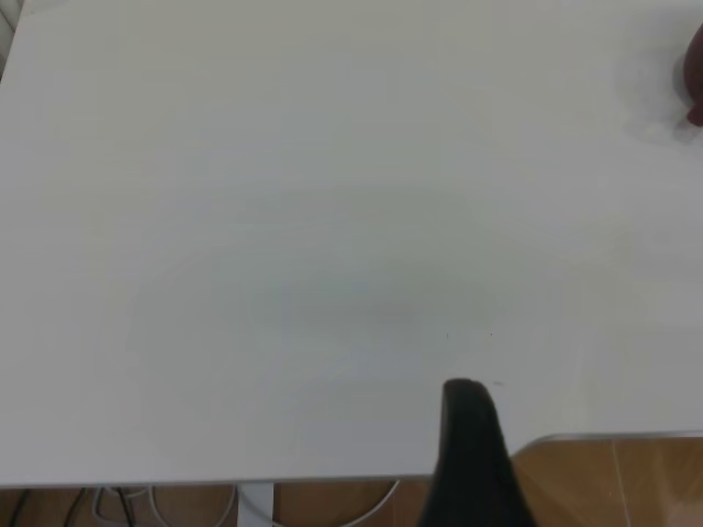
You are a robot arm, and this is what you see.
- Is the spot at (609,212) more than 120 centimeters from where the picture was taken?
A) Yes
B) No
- B)
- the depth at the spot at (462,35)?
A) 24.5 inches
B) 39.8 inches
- A)
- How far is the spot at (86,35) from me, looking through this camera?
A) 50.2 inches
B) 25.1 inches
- B)
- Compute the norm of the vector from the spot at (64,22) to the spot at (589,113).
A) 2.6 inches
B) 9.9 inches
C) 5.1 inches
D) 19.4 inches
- D)
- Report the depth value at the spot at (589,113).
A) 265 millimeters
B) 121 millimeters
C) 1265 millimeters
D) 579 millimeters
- D)
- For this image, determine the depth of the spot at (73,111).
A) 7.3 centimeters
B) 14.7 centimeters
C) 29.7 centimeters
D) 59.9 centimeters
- D)
